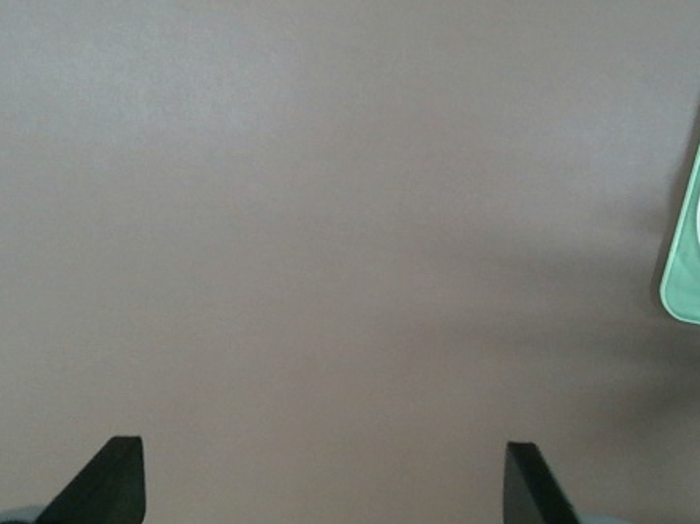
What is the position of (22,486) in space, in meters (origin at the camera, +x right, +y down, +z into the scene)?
(-0.351, 0.241, 0.666)

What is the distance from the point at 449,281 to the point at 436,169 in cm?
11.7

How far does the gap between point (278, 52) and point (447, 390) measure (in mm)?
390

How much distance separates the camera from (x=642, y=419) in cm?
66.6

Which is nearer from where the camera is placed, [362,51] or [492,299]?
[362,51]

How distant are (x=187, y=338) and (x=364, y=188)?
24.1 cm

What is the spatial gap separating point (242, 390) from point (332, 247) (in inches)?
7.11

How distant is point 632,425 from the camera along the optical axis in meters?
0.667

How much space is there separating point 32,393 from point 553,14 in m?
0.663

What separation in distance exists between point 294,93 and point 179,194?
15.4cm

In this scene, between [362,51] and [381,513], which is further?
[381,513]

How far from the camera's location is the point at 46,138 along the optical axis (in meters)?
0.609

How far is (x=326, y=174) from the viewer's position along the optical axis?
2.030ft

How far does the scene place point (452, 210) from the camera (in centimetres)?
62.7

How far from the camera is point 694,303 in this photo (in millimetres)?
644

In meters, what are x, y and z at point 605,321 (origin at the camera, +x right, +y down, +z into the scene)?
(0.273, 0.063, 0.648)

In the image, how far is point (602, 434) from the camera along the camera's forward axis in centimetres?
66.8

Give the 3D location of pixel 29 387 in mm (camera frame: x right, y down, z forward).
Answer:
(-336, 131, 649)

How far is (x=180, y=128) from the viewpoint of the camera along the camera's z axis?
61.0 cm

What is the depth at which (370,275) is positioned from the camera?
636 mm

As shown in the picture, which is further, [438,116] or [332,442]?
[332,442]
